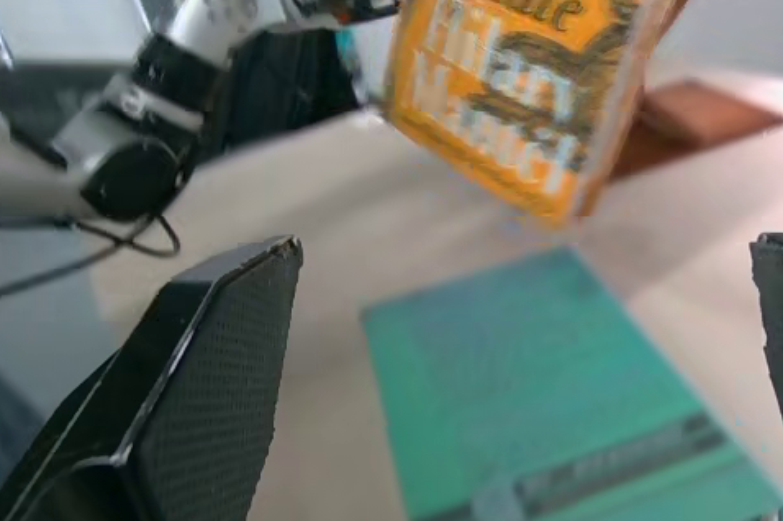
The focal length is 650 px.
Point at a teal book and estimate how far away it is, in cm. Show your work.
Position in the image: (559, 459)
Edges: (399, 484), (694, 393)
Span in pixels = √((694 - 399)² + (484 - 393)²) = 309 px
Physical span ≈ 16.1 cm
Depth = focal length · physical span / span in pixels = 650 · 16.1 / 309 = 33.9 cm
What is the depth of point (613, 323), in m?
0.393
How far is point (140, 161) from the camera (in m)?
0.444
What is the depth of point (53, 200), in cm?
41.7
